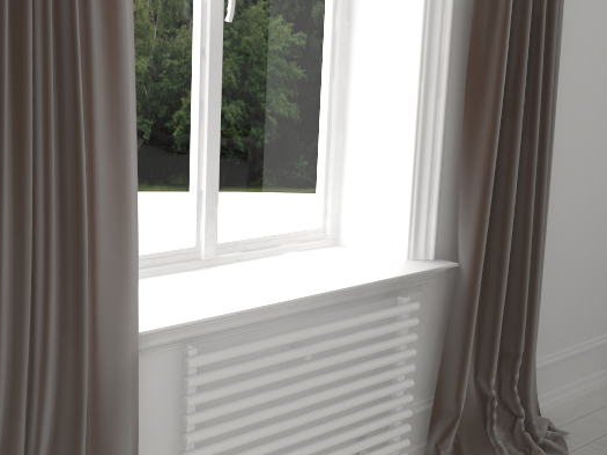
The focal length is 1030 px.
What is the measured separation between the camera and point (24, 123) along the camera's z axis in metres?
1.94

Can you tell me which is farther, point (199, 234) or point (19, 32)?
point (199, 234)

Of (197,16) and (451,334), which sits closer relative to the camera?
(197,16)

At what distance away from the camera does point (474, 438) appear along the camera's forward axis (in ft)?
10.7

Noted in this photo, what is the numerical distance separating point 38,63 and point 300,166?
1369 mm

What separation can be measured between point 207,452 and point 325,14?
1.45 meters

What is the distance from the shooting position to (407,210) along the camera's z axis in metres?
3.16

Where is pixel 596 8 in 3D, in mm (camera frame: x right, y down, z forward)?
(1033, -771, 3700)

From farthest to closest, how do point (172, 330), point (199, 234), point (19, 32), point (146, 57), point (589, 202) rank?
1. point (589, 202)
2. point (199, 234)
3. point (146, 57)
4. point (172, 330)
5. point (19, 32)

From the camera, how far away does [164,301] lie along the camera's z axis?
2.56 metres

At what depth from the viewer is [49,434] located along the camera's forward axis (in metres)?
2.12

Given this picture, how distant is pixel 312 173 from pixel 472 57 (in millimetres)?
612

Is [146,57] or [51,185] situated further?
[146,57]

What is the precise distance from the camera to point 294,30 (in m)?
3.13

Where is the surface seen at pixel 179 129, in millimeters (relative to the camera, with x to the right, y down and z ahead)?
(-346, -274, 2859)

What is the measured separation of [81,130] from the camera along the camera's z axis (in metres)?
2.02

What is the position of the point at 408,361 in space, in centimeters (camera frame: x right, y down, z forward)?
(33, 42, 322)

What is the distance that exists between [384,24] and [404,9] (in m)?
0.09

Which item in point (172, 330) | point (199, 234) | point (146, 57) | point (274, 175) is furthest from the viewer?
point (274, 175)

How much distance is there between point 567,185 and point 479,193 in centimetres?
79

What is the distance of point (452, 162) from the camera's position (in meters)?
3.22

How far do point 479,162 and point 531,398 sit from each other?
0.85 meters

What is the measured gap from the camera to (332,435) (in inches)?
112
